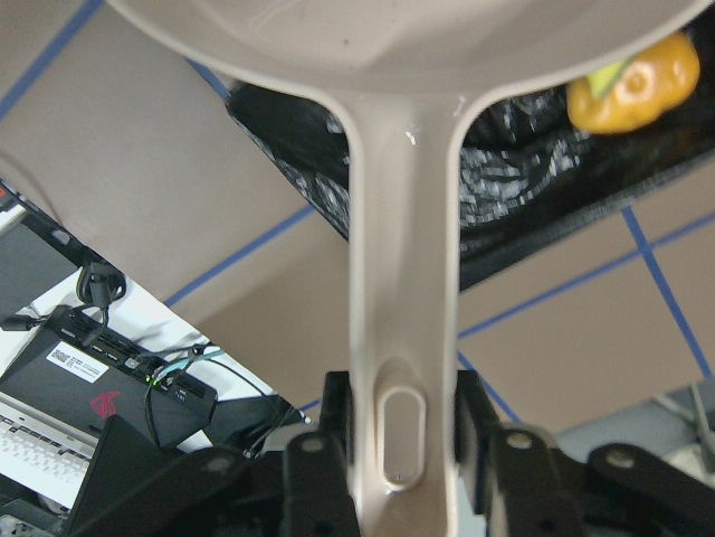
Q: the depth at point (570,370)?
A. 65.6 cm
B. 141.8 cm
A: A. 65.6 cm
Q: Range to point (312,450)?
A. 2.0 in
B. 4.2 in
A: B. 4.2 in
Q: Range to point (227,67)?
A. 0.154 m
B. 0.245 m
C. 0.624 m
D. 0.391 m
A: A. 0.154 m
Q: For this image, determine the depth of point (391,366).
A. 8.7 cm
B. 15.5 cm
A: B. 15.5 cm
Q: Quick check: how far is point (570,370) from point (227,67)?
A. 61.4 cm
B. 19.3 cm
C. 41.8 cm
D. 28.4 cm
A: A. 61.4 cm
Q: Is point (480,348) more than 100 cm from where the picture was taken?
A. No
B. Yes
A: A. No
